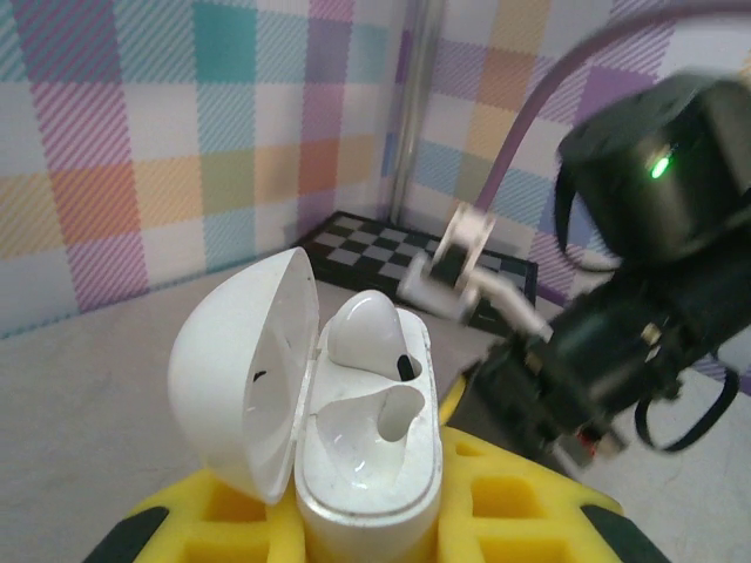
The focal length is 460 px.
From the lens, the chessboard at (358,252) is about 69.5 centimeters away.
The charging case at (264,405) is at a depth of 6.0 centimeters.
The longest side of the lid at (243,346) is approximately 3.2 centimeters.
